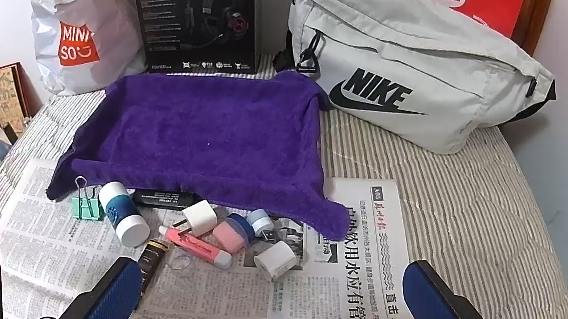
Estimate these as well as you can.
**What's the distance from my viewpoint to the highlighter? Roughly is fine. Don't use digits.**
Thirty centimetres.

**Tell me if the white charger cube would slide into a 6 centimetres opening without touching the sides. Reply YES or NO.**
YES.

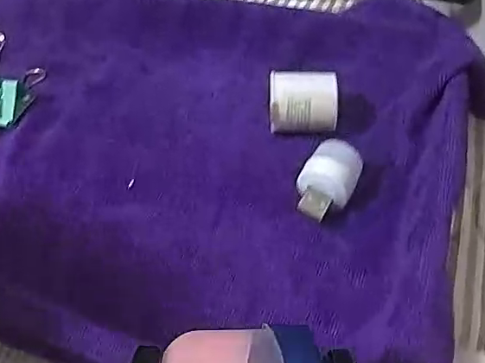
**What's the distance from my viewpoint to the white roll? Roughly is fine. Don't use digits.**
Twenty-four centimetres.

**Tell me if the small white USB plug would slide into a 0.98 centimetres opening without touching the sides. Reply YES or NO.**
NO.

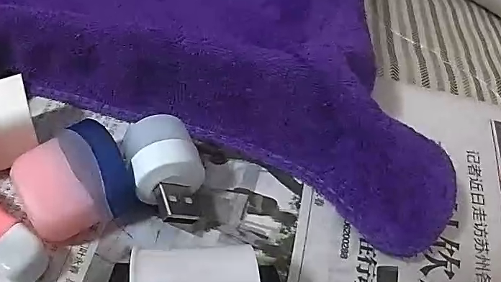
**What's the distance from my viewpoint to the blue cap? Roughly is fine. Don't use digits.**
Thirteen centimetres.

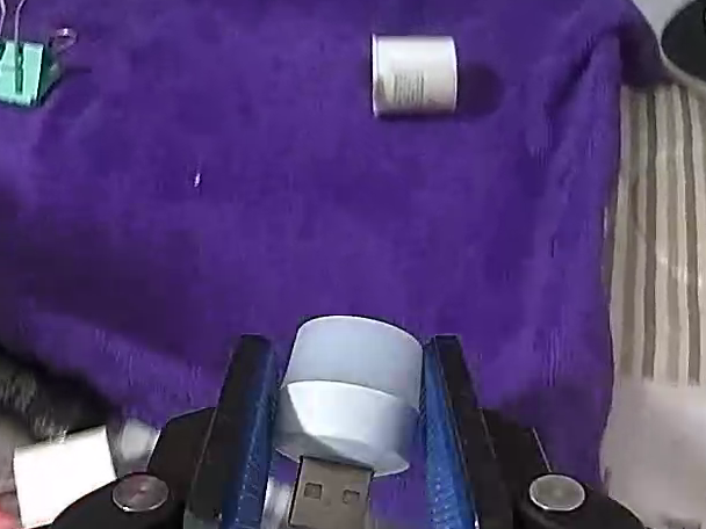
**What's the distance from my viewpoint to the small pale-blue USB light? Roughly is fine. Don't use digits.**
Ten centimetres.

